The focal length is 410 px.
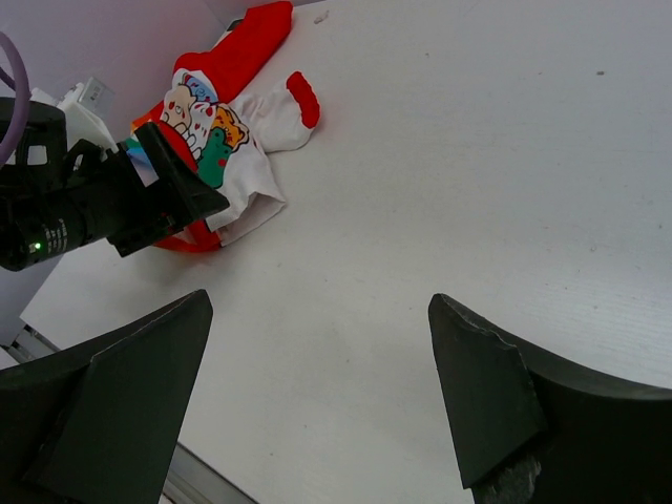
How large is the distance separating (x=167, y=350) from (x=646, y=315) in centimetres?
31.0

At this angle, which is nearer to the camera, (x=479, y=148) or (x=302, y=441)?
(x=302, y=441)

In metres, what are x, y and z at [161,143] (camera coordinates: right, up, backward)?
(-0.159, 0.105, -0.372)

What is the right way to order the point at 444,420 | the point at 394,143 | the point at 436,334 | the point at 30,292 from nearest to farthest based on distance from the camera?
the point at 436,334 → the point at 444,420 → the point at 394,143 → the point at 30,292

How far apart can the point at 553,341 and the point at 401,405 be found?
0.405 ft

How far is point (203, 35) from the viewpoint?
84.5 centimetres

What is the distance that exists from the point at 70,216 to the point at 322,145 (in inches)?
11.92

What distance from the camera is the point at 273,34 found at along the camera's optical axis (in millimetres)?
700

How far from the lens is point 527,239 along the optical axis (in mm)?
345

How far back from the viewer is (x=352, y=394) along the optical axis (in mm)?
345

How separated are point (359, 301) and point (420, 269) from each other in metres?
0.06

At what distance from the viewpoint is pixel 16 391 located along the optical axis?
0.06 meters

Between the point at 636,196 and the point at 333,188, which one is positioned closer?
the point at 636,196

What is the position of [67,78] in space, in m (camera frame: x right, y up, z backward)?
(-0.443, 0.297, -0.670)

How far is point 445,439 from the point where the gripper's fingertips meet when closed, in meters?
0.21

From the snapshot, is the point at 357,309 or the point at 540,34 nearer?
the point at 357,309

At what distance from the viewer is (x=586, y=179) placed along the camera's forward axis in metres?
0.35

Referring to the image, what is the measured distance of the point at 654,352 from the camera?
26.8 centimetres

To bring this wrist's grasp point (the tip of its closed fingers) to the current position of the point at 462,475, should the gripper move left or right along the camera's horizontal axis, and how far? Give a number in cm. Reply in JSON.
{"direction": "right", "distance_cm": 4.2}

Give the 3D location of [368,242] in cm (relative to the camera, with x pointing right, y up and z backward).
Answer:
(3.2, 1.6, -41.8)

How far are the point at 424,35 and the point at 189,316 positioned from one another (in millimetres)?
548

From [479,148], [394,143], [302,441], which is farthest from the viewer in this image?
[394,143]

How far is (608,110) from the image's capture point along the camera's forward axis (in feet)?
1.21

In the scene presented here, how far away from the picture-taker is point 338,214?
45.4 cm

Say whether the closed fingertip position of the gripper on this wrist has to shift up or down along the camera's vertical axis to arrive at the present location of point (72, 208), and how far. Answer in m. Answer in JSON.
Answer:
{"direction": "up", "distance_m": 0.056}

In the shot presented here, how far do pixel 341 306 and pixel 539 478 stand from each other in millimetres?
323

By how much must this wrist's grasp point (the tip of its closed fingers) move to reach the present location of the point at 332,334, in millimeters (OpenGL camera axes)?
(3, -54, -234)
